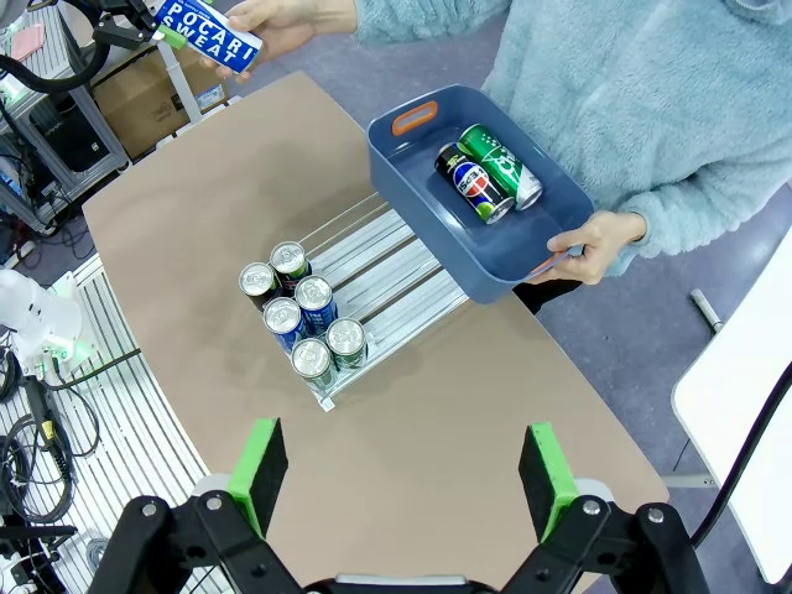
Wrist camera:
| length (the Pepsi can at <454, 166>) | 5 inches |
